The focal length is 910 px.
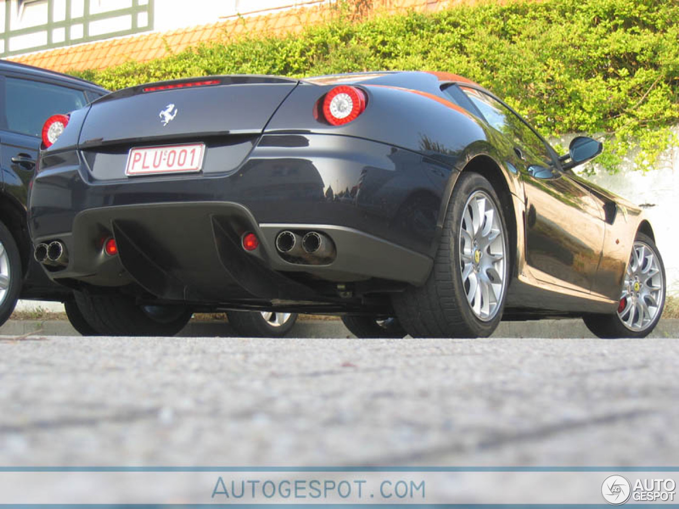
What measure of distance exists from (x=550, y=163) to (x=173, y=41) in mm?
11041

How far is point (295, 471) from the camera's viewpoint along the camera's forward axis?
4.08ft

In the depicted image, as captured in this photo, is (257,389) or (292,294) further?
(292,294)

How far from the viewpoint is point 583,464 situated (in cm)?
131

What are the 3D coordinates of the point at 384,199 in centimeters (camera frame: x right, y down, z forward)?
(18, -21, 356)

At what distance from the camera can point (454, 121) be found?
13.2 ft

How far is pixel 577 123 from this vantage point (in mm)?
8977

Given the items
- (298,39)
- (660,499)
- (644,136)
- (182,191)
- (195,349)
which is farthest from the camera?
(298,39)

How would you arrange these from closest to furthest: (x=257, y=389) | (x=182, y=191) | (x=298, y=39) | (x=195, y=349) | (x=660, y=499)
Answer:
(x=660, y=499)
(x=257, y=389)
(x=195, y=349)
(x=182, y=191)
(x=298, y=39)

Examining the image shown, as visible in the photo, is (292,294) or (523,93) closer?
(292,294)

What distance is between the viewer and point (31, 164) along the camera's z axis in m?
5.43

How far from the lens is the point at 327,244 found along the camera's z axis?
352 centimetres

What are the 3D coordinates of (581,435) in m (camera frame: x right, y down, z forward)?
(0.40, 0.30, 1.49)

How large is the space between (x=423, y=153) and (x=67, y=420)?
2.44m

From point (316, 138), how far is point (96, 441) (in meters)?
2.32

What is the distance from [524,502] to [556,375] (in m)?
1.11

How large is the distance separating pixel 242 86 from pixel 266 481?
9.15 feet

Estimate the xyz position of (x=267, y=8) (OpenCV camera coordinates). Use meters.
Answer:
(-1.14, -3.90, 14.41)

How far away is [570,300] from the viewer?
4988 mm

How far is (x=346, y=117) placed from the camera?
3590 mm

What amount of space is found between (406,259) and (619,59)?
6206 millimetres

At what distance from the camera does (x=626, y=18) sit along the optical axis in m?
8.93

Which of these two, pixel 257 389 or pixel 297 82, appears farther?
pixel 297 82
